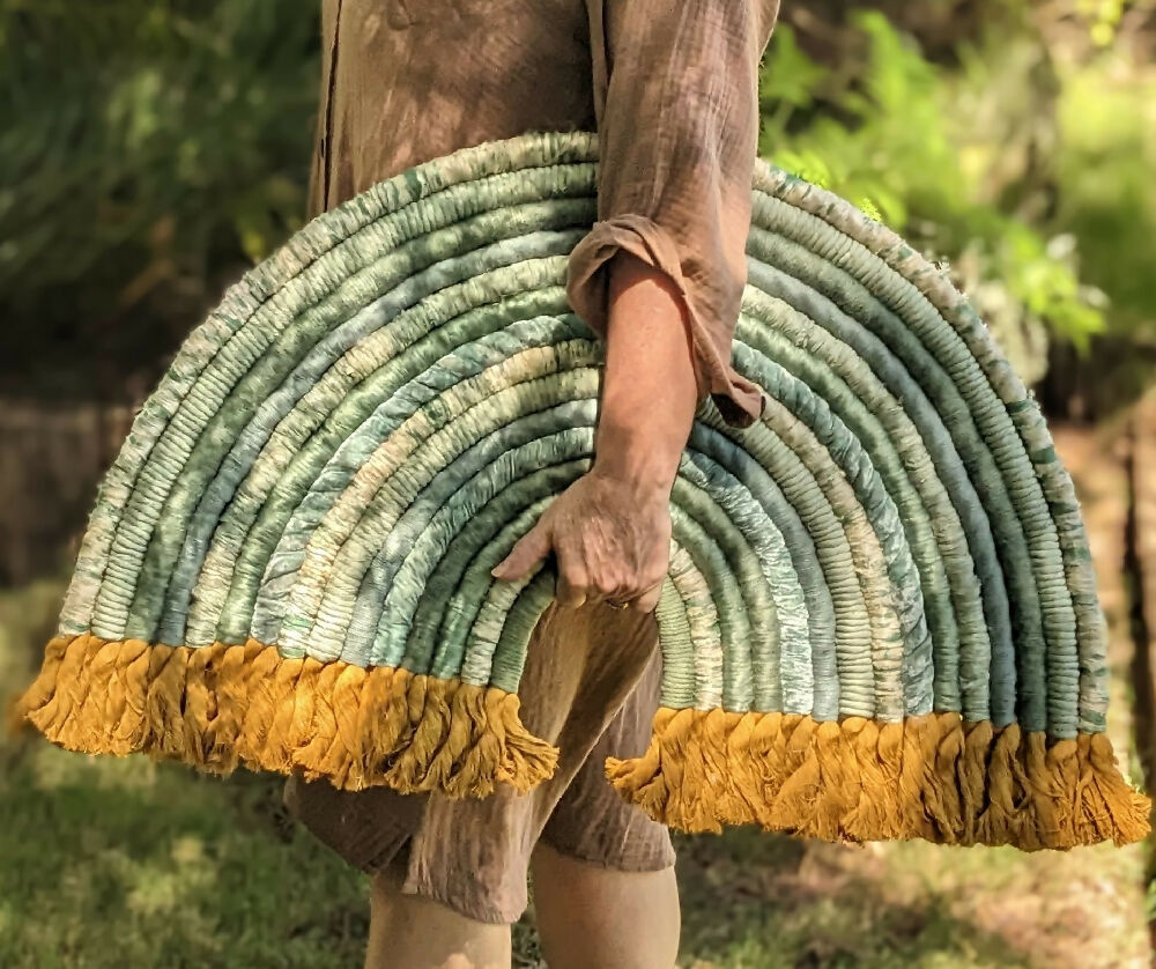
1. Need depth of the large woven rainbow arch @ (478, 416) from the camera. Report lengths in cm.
About 164.1 centimeters
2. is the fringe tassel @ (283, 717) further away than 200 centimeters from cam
Nope
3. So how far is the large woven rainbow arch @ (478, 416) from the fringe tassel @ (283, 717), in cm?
About 26.7 centimeters
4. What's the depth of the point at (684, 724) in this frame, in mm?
About 1682 millimeters
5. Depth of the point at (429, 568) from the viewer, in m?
About 1.634 meters
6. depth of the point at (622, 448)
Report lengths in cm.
About 157.2 centimeters
